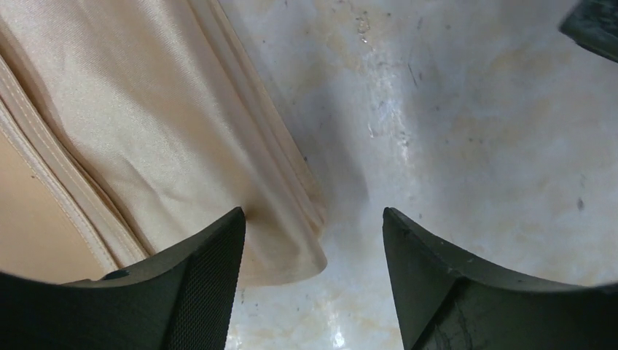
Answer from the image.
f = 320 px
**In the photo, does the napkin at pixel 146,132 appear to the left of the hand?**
yes

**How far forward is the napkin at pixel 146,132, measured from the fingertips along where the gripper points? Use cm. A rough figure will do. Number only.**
3

